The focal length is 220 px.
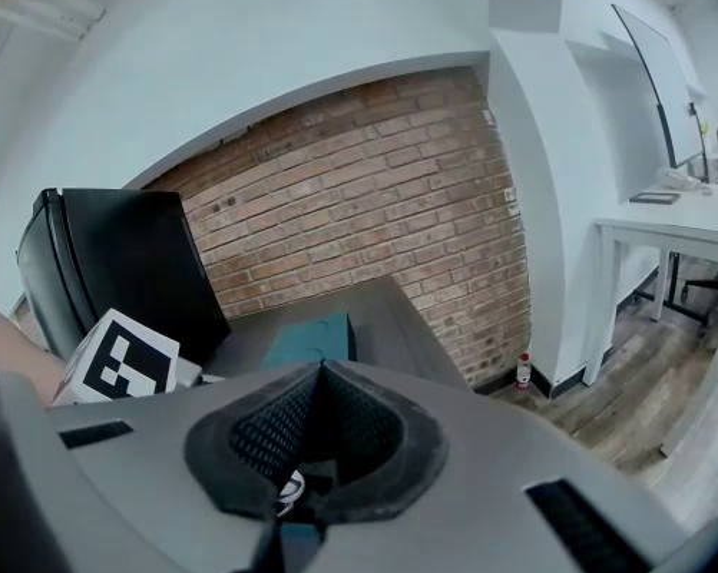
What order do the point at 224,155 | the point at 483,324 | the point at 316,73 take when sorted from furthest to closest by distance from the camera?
the point at 483,324 > the point at 224,155 > the point at 316,73

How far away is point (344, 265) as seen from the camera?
30.53 inches

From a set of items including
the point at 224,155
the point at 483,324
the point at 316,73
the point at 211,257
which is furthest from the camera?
the point at 483,324

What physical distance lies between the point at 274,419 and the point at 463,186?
0.860 meters

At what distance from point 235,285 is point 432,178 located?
85.0 centimetres

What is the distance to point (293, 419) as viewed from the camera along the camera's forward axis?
0.081m

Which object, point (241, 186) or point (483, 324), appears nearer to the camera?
point (241, 186)

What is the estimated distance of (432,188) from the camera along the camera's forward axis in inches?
27.80

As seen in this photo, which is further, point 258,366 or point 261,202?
point 261,202

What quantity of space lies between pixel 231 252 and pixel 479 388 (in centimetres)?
129.2

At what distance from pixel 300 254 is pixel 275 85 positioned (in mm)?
573

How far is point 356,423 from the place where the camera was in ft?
0.268

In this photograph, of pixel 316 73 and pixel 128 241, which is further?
pixel 316 73

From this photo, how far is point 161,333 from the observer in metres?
0.361

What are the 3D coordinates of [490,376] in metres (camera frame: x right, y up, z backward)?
(0.644, -0.446, -0.985)

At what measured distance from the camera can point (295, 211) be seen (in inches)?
27.77

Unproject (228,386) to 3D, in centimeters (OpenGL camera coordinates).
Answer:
(-4.7, -3.9, -7.1)

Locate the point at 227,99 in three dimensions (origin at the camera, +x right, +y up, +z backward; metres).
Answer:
(-0.399, 0.578, -0.442)

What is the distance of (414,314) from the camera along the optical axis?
1.622 ft

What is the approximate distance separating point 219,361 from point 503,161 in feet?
3.808

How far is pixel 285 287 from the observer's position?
79.1 centimetres

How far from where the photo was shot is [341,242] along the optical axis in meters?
0.749

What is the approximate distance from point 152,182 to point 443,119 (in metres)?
1.228
